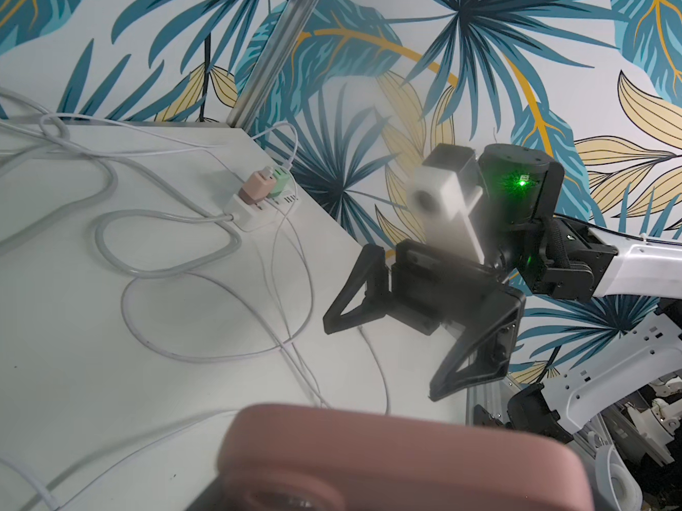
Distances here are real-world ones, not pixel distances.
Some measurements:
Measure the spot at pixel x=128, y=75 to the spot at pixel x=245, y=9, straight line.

Straight line: 231 mm.

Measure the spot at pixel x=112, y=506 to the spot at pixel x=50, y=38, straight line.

Straight line: 473 mm.

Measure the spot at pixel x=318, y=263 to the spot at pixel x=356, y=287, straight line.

Straight line: 371 mm.

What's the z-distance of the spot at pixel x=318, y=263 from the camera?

644 mm.

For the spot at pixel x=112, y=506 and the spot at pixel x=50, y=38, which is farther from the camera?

The spot at pixel x=50, y=38, I'd say.

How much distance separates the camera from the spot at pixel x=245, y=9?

Estimated at 658 mm.

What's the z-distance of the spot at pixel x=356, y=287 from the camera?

Its depth is about 276 mm.

